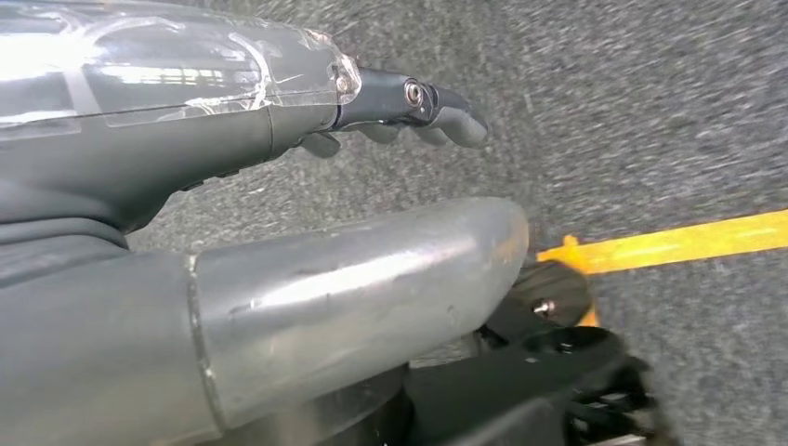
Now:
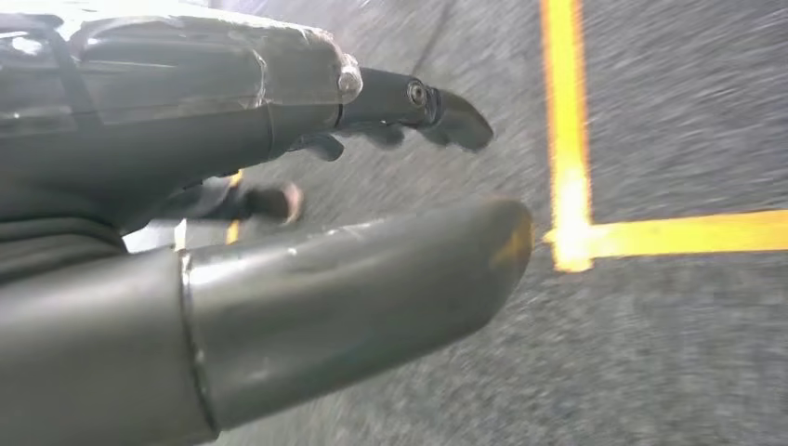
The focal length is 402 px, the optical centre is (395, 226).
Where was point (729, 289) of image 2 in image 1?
[539, 163]
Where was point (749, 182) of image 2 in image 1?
[575, 82]
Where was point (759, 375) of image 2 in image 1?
[538, 225]
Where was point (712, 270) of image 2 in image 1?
[532, 148]
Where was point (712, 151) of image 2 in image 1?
[559, 51]
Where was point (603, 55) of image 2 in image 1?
out of view
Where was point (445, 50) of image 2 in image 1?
out of view
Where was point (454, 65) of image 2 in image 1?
out of view
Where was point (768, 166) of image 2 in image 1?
[589, 72]
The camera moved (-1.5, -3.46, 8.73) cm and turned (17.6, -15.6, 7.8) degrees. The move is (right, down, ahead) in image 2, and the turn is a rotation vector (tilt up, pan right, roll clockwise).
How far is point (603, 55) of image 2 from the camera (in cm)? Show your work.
Match in image 1: out of view, so can't triangulate
Estimated depth ≈ 65.9 cm
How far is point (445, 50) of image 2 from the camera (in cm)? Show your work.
Match in image 1: out of view, so can't triangulate
Estimated depth ≈ 88.0 cm
